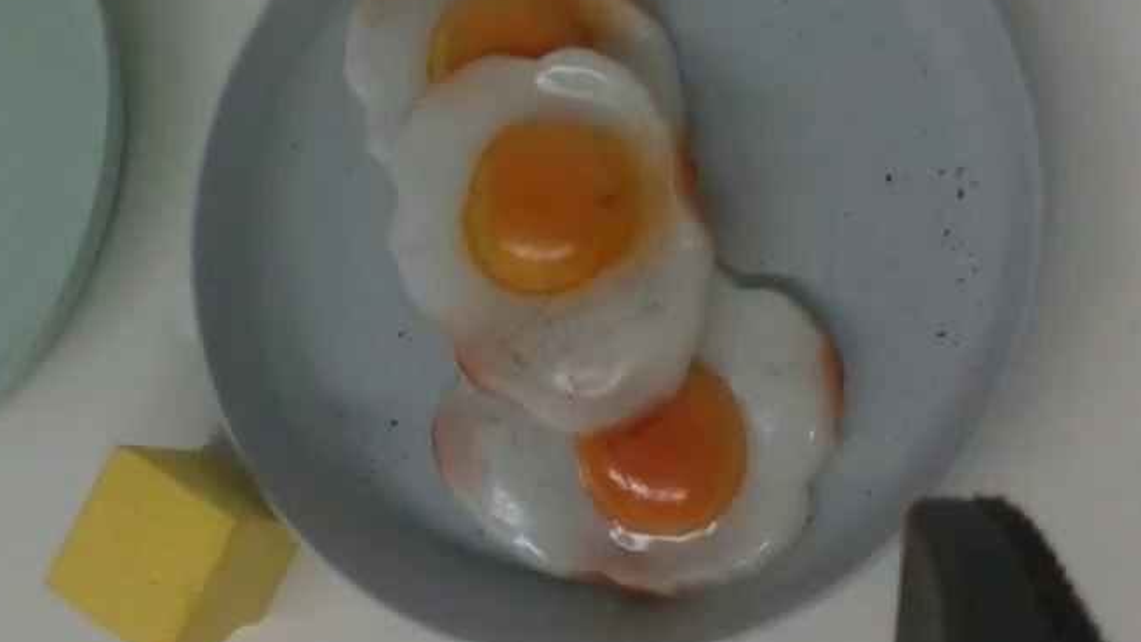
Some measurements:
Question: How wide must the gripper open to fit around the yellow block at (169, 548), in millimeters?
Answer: 48 mm

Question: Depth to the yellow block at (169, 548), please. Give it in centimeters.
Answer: 33.4 cm

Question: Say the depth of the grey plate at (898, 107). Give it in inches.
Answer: 13.0 in

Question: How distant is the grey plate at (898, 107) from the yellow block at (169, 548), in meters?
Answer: 0.179 m

